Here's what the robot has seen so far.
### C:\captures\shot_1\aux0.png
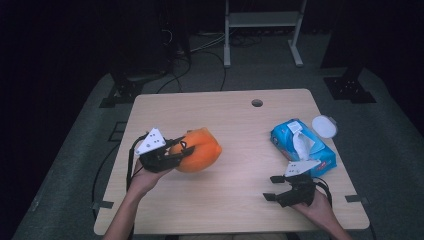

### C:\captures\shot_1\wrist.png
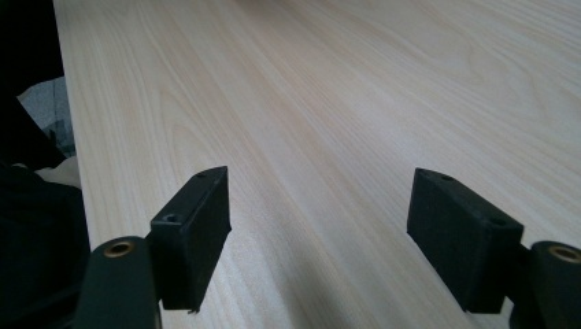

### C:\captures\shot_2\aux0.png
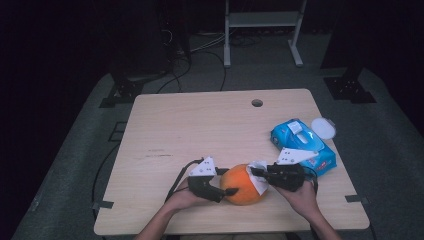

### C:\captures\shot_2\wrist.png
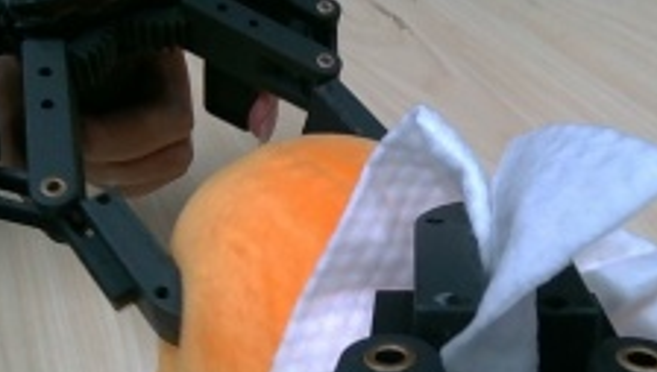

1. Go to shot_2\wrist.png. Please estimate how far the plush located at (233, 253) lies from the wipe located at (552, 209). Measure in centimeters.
About 6.2 cm.
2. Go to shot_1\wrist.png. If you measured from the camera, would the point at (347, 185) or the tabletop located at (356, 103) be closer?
The point at (347, 185).
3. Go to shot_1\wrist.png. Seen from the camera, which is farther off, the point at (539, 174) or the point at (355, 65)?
The point at (355, 65).
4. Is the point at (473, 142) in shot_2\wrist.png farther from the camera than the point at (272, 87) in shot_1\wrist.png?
Yes.
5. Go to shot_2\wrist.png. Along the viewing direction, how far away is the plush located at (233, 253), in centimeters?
About 12.1 cm.
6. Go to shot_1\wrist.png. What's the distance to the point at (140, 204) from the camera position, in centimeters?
About 16.8 cm.
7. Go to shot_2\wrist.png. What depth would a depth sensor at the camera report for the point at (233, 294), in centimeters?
About 11.5 cm.
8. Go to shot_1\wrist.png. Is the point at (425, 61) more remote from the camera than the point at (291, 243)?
Yes.
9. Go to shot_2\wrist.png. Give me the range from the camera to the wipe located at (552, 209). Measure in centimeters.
About 8.0 cm.
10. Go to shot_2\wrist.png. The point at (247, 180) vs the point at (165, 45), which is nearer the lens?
The point at (247, 180).
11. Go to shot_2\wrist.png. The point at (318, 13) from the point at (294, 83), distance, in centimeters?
About 2.3 cm.
